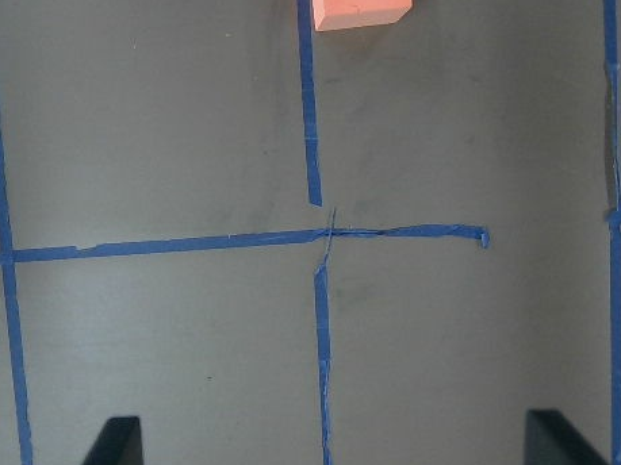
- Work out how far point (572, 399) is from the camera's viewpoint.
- Maybe 53.1 cm.
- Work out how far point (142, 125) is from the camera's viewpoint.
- Maybe 48.0 cm.
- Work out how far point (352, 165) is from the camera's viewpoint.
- Maybe 49.4 cm.
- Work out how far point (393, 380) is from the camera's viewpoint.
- Maybe 51.9 cm.
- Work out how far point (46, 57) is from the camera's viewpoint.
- Maybe 46.8 cm.
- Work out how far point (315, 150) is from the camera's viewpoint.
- Maybe 49.1 cm.
